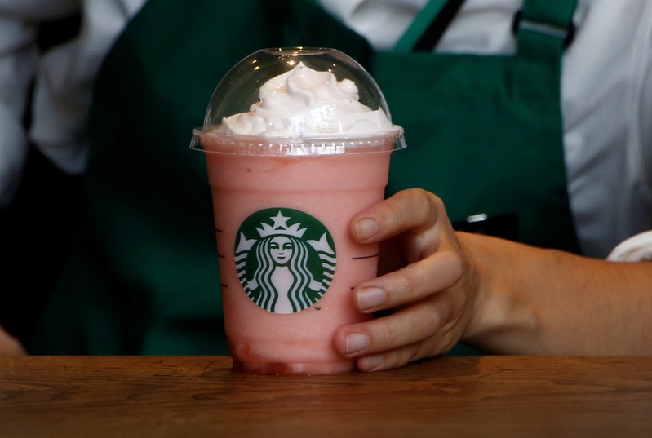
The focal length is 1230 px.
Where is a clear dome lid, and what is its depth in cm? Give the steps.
Location: (298, 106)
Endpoints: (206, 109), (386, 106)
Size in the image = √((386 - 206)² + (109 - 106)²) = 180 px
True size ≈ 8.6 cm
Depth = focal length × true size / size in the image = 1230 × 8.6 / 180 = 58.8 cm
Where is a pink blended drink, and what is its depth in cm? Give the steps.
Location: (293, 203)
Endpoints: (283, 372), (303, 49)
Size in the image = √((303 - 283)² + (372 - 49)²) = 324 px
True size ≈ 15.3 cm
Depth = focal length × true size / size in the image = 1230 × 15.3 / 324 = 58.1 cm
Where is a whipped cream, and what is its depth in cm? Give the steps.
Location: (307, 108)
Endpoints: (222, 119), (380, 109)
Size in the image = √((380 - 222)² + (119 - 109)²) = 158 px
True size ≈ 7.6 cm
Depth = focal length × true size / size in the image = 1230 × 7.6 / 158 = 59.2 cm
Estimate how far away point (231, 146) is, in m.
0.58
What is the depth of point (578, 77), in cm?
77.7
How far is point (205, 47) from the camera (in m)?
0.81
